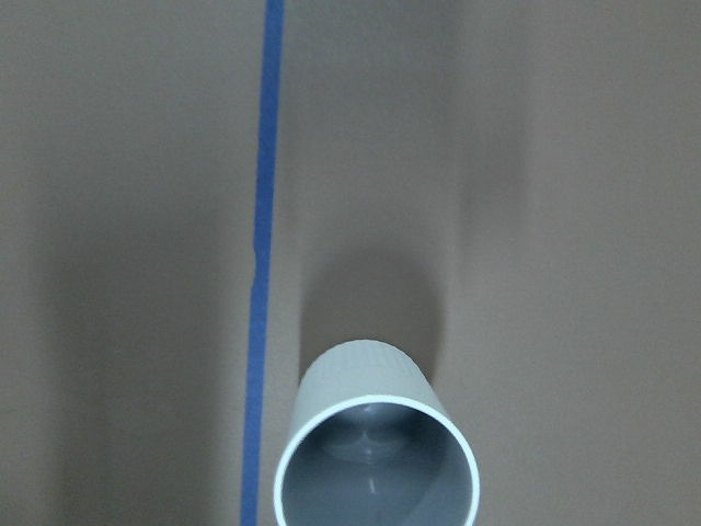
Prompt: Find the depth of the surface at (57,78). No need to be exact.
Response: roughly 27 centimeters

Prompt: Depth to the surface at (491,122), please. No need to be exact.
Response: roughly 28 centimeters

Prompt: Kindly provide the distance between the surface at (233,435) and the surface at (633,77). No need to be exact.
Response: roughly 30 centimeters

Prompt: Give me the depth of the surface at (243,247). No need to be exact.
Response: roughly 28 centimeters

